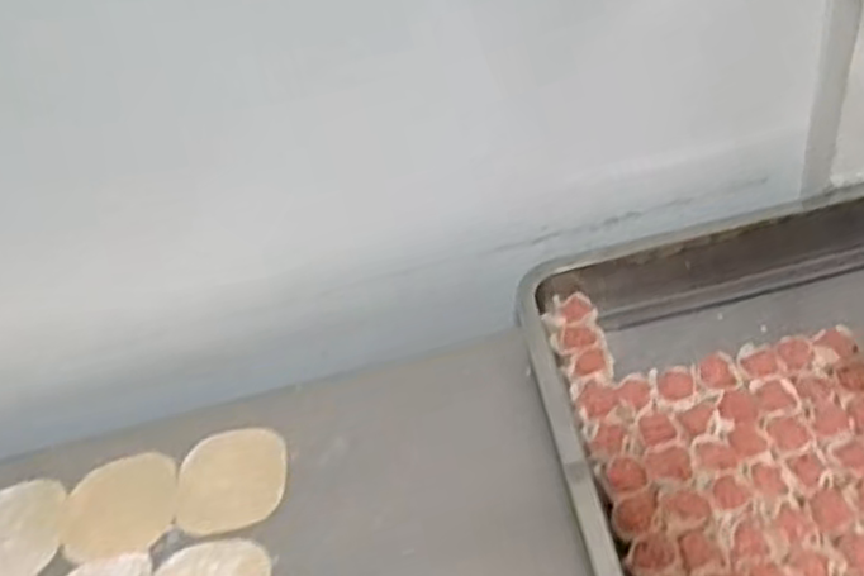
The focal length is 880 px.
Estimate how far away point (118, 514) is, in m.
0.639
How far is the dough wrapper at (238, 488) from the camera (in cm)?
64.8
